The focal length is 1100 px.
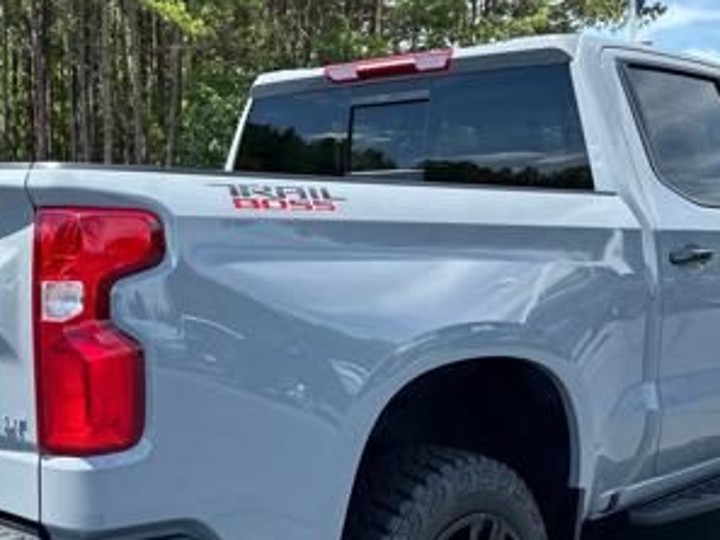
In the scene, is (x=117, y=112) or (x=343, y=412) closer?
(x=343, y=412)

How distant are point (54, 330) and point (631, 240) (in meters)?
1.93

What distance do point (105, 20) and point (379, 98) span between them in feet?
73.1

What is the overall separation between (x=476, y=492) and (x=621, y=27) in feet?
106

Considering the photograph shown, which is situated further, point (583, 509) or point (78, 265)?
point (583, 509)

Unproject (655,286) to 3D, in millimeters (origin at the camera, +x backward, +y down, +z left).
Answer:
(-3450, 55, -914)

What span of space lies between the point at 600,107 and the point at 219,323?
1.81 m

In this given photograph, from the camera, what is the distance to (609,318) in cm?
326

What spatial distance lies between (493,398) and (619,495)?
0.56 meters

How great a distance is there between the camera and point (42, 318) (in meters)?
2.07

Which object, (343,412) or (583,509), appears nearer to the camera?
(343,412)

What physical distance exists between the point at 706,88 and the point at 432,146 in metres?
1.09

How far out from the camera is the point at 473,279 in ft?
9.19

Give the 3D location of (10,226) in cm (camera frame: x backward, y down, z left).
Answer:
(-212, -8, 68)

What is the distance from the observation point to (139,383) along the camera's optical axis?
6.78 ft

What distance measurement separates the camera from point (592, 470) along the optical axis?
128 inches

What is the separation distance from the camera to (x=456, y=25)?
27556mm

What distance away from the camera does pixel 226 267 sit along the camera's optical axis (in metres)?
2.21

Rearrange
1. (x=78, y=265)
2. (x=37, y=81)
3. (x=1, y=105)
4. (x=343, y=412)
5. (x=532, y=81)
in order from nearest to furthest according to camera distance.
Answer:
1. (x=78, y=265)
2. (x=343, y=412)
3. (x=532, y=81)
4. (x=37, y=81)
5. (x=1, y=105)

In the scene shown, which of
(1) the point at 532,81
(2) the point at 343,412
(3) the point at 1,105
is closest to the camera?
(2) the point at 343,412

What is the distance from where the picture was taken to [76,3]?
26.1 m

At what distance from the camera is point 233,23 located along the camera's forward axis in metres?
25.4

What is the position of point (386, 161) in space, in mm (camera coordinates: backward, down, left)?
(-4028, -395, -95)
